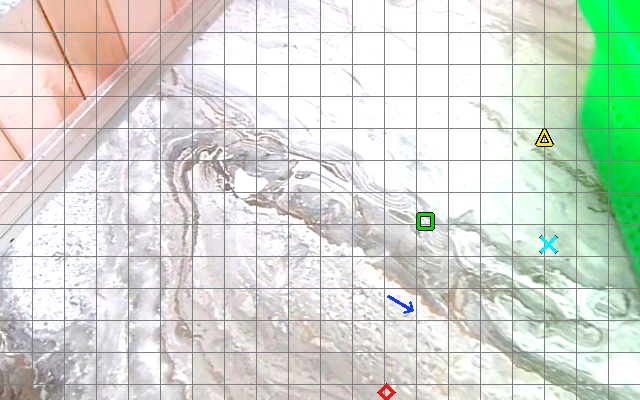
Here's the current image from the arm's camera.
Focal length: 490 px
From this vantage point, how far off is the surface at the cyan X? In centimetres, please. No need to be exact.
Approximately 27 centimetres.
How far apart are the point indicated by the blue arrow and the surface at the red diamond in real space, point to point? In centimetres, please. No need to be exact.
Approximately 4 centimetres.
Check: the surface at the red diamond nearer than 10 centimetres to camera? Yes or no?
No.
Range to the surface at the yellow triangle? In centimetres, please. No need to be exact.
Approximately 31 centimetres.
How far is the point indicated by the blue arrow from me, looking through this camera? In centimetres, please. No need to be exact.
Approximately 25 centimetres.
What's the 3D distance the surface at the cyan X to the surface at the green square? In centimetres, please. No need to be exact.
Approximately 7 centimetres.
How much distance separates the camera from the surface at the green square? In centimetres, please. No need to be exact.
Approximately 28 centimetres.
